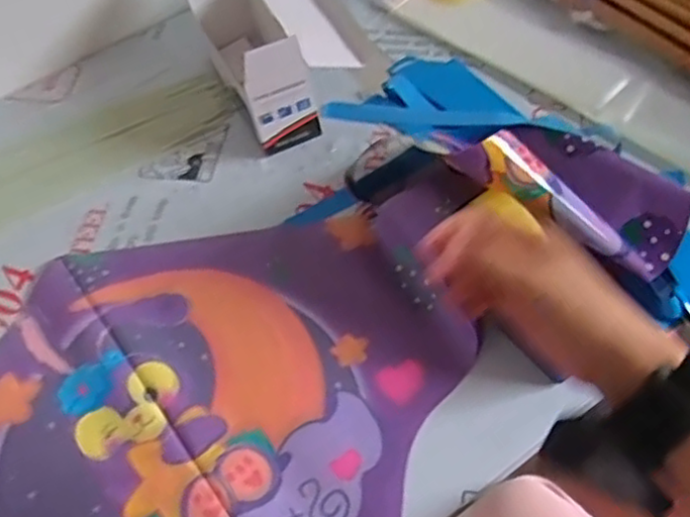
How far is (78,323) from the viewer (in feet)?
2.621

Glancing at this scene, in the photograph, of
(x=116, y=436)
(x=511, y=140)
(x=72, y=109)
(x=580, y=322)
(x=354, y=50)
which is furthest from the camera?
(x=72, y=109)

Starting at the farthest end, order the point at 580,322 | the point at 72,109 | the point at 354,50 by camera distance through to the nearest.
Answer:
1. the point at 72,109
2. the point at 354,50
3. the point at 580,322

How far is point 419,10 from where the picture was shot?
1.070m

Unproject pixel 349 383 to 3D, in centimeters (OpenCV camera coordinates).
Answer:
(0.5, 12.5, 71.2)

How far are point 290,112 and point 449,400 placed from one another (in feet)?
1.275

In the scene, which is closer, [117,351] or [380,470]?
[380,470]

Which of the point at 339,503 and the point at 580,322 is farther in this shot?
the point at 339,503

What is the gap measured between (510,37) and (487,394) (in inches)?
22.54

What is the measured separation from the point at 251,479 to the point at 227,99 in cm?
51.0

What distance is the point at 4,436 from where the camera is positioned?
0.740m

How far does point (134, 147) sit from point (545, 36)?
572 mm

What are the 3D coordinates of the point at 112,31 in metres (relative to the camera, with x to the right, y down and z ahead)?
(-0.309, -0.305, 1.056)

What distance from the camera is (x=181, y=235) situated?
2.827 ft

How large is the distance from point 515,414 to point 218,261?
1.224ft

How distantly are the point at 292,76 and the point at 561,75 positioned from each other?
0.373 m

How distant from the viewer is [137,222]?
2.880 ft

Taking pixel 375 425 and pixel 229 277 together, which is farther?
pixel 229 277

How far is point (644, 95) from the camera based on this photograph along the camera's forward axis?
0.861 meters

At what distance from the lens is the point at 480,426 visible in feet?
2.277

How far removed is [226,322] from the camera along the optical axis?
2.519 feet

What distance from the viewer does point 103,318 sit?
31.38 inches

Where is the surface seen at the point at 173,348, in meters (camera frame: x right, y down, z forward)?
(-0.173, 0.094, 0.763)
